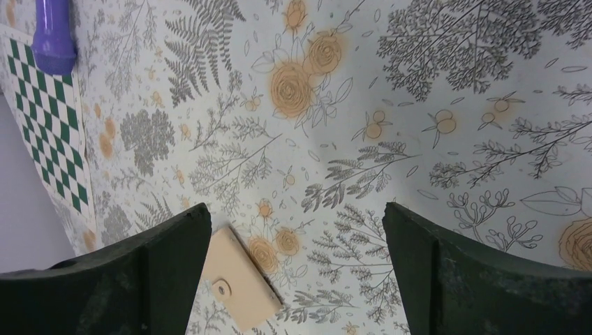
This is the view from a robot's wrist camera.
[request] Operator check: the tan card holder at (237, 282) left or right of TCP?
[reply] Left
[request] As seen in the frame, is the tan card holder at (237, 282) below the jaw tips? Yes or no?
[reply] Yes
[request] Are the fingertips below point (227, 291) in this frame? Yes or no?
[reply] No
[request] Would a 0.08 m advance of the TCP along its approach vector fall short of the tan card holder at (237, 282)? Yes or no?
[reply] No
